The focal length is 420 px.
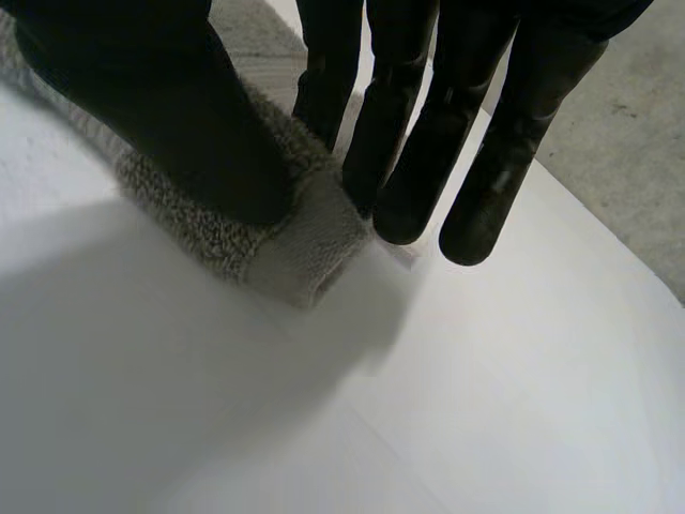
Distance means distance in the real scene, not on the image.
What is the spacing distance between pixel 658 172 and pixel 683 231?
0.082m

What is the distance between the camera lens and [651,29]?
0.471 m

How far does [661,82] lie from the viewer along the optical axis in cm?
48.3

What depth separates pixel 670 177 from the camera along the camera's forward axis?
0.511 meters

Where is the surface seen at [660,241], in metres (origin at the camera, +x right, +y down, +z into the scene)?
(0.417, -0.016, 0.540)

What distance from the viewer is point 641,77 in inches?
19.29

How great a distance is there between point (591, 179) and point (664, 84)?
12.7 cm

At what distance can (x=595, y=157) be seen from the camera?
54.1cm

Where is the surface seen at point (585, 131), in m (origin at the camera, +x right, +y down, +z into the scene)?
(0.317, -0.157, 0.536)

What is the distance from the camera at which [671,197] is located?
0.518 metres

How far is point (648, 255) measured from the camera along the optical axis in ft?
1.810

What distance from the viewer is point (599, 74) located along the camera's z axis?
507 mm

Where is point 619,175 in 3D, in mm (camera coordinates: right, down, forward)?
(360, -101, 536)

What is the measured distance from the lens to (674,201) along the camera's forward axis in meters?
0.518
